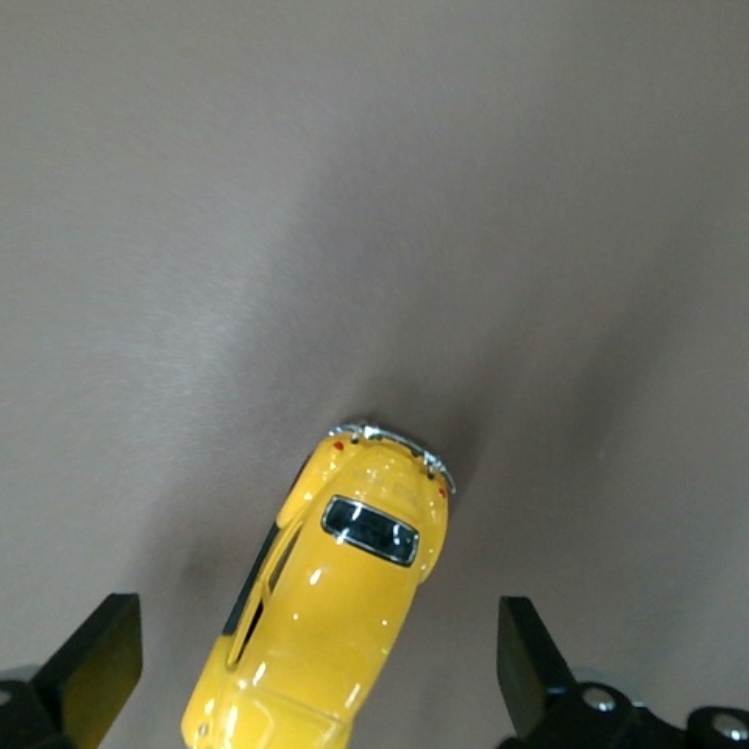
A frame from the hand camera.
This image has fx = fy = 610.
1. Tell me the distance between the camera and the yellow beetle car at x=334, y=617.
14.5cm
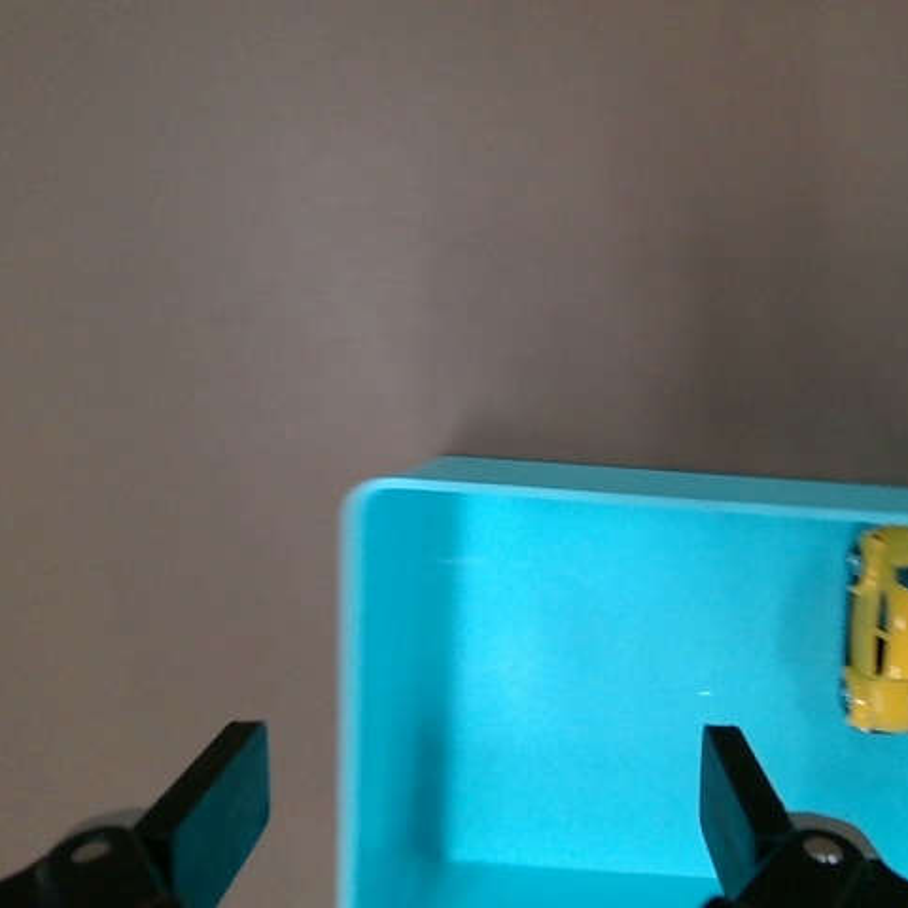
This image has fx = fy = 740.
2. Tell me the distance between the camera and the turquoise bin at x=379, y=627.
27.6cm
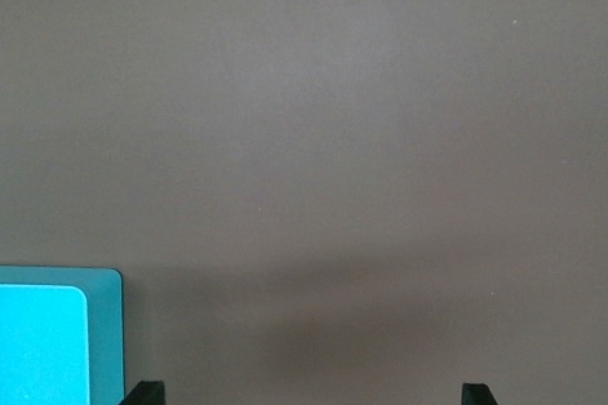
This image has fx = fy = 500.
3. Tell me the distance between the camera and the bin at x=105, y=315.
48.6cm
